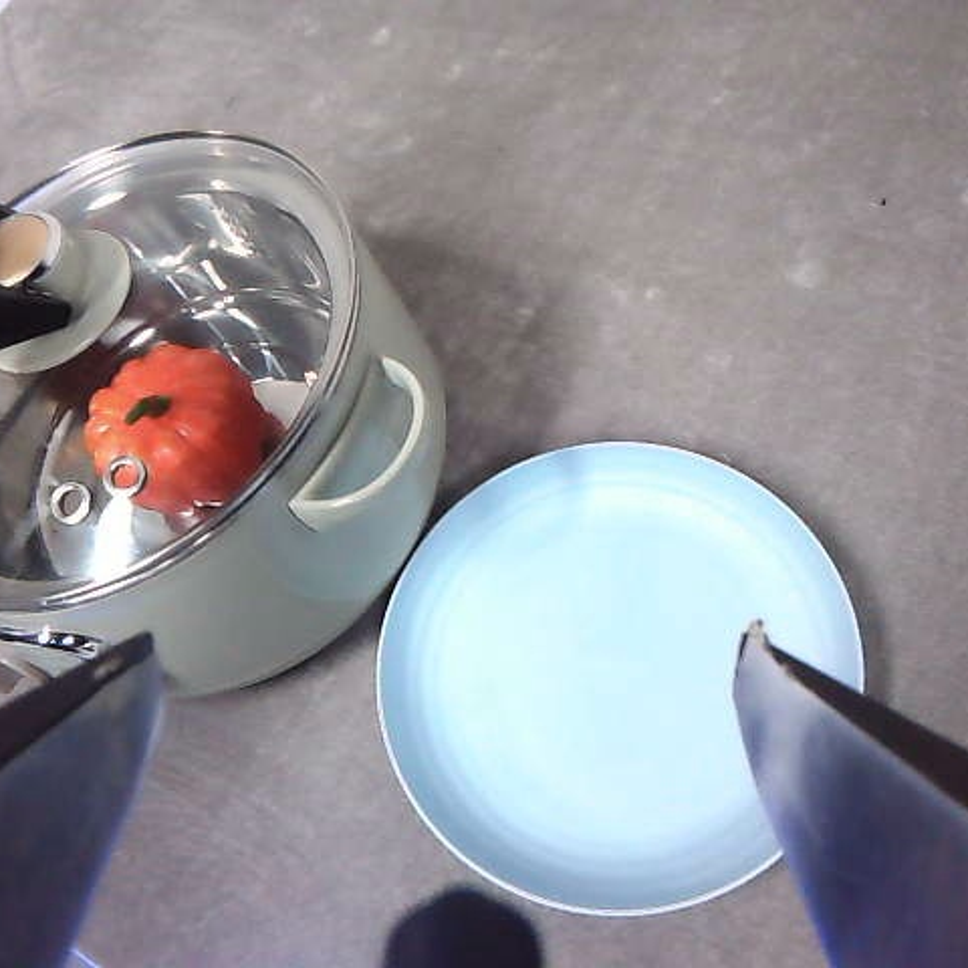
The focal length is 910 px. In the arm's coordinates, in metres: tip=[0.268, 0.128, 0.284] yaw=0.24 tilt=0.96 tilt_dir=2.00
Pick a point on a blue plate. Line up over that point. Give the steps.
Blue plate: at (569, 614)
Where the gripper would land: (612, 902)
Error right in the picture ~ -0.009 m
Error up in the picture ~ 0.120 m
Picture right, in the arm's axes = (cos(yaw), sin(yaw)) = (cos(0.24), sin(0.24)) = (0.971, 0.238)
Picture up, in the arm's axes = (-sin(yaw), cos(yaw)) = (-0.238, 0.971)
Move = error right * picture right + error up * picture up = -0.009 * (0.971, 0.238) + 0.120 * (-0.238, 0.971) = (-0.037, 0.114) m
Goal = tip + move = (0.268, 0.128) + (-0.037, 0.114) = (0.231, 0.242) m
Distance to move = sqrt((-0.037)**2 + 0.114**2) = 0.120 m
Lined up before moving (within 0.02 m)? 0.120 >= 0.02, so no
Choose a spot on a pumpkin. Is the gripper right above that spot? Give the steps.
Pumpkin: at (180, 412)
Where the gripper would land: (612, 902)
Error right in the picture ~ -0.163 m
Error up in the picture ~ 0.189 m
Picture right, in the arm's axes = (cos(yaw), sin(yaw)) = (cos(0.24), sin(0.24)) = (0.971, 0.238)
Picture up, in the arm's axes = (-sin(yaw), cos(yaw)) = (-0.238, 0.971)
Move = error right * picture right + error up * picture up = -0.163 * (0.971, 0.238) + 0.189 * (-0.238, 0.971) = (-0.203, 0.145) m
Goal = tip + move = (0.268, 0.128) + (-0.203, 0.145) = (0.065, 0.273) m
Distance to move = sqrt((-0.203)**2 + 0.145**2) = 0.249 m
Lined up (within 0.02 m)? 0.249 >= 0.02, so no
